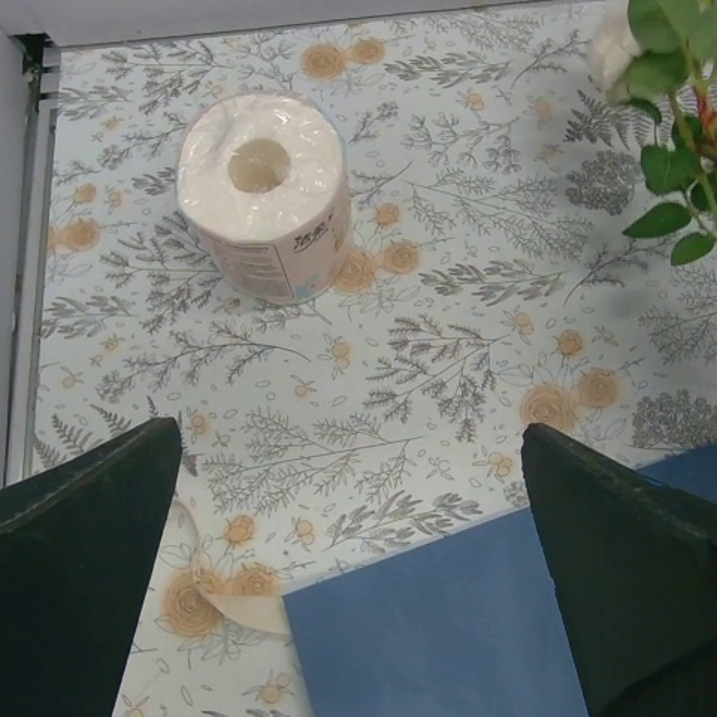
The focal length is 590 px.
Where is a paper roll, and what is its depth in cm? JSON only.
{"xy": [262, 172], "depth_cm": 37.0}
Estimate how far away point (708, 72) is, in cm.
49.4
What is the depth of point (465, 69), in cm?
50.6
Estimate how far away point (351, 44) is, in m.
0.518
